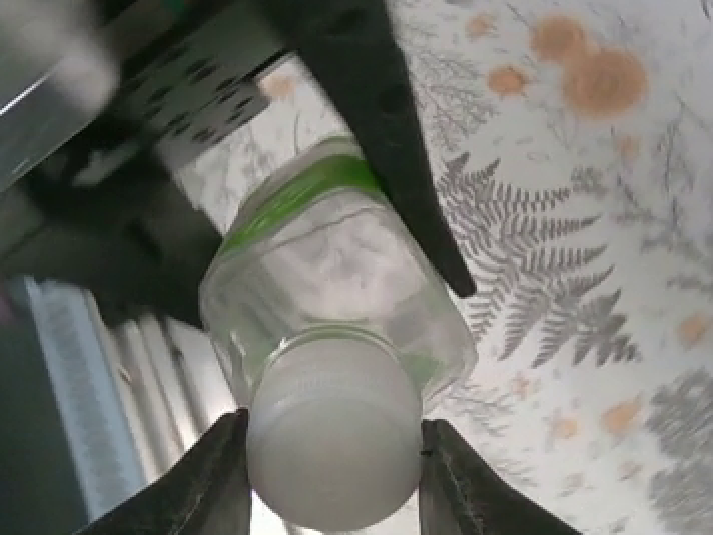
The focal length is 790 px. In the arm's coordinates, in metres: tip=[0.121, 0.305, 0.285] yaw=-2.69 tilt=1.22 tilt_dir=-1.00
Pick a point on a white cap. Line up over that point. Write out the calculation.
White cap: pixel (331, 423)
Spot straight below the gripper: (339, 434)
Offset right in the picture: about 0.004 m
Offset up in the picture: about -0.002 m
Picture right, in the arm's axes = (cos(yaw), sin(yaw)) = (cos(-2.69), sin(-2.69)) = (-0.900, -0.436)
Picture up, in the arm's axes = (-sin(yaw), cos(yaw)) = (0.436, -0.900)
Move = offset right * picture right + offset up * picture up = 0.004 * (-0.900, -0.436) + (-0.002) * (0.436, -0.900) = (-0.004, 0.000) m
Goal = tip + move = (0.121, 0.305) + (-0.004, 0.000) = (0.117, 0.305) m
Length of the move = sqrt((-0.004)^2 + 0.000^2) = 0.004 m
Lined up already (within 0.02 m)? 0.004 < 0.02, so yes
